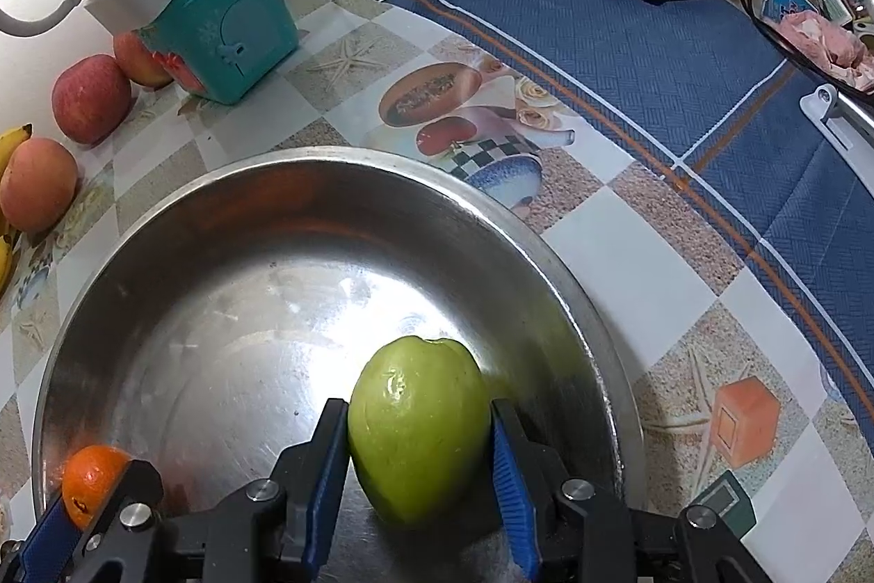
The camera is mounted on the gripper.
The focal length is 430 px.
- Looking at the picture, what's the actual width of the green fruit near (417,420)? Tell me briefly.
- It's about 37 mm across.
